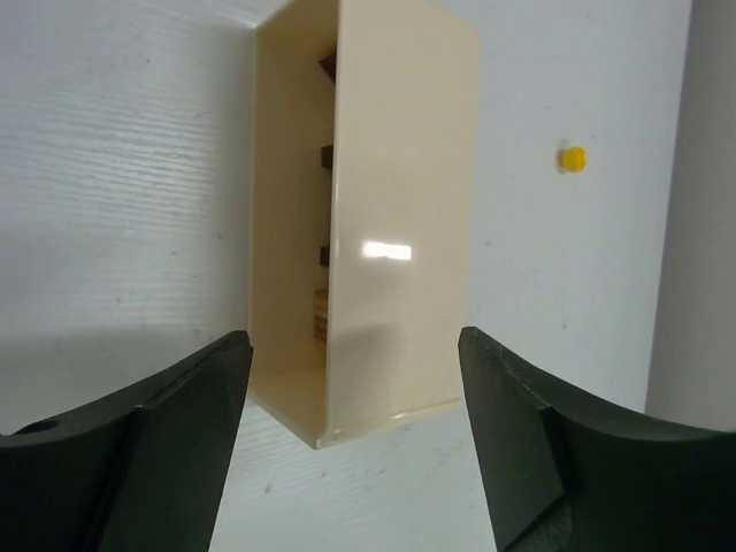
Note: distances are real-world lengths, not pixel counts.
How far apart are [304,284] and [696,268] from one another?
0.494 metres

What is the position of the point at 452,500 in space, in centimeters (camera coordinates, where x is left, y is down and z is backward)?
(-5.9, 15.8, -32.2)

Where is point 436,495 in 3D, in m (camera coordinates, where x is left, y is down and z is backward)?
(-0.045, 0.148, -0.311)

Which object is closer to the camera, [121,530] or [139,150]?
[121,530]

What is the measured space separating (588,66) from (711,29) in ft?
0.867

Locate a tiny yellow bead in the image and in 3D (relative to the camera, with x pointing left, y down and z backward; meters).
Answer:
(572,156), at (-0.155, -0.094, -0.347)

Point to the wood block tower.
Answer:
[320, 314]

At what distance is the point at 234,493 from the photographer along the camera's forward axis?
22.2cm

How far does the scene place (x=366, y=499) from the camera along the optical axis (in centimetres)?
27.3

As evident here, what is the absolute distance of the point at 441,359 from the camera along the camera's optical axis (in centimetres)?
19.0

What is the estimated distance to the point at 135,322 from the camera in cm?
18.7

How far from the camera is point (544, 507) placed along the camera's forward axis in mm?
78

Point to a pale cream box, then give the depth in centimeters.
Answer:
(397, 220), 16.8 centimeters

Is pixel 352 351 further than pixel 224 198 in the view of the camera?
No

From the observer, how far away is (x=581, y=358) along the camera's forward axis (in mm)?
408

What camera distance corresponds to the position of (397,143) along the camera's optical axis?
16.4 centimetres

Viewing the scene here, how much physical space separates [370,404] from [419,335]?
0.033m

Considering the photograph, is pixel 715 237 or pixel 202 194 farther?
pixel 715 237

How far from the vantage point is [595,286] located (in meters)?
0.409

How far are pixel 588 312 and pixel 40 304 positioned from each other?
1.306ft
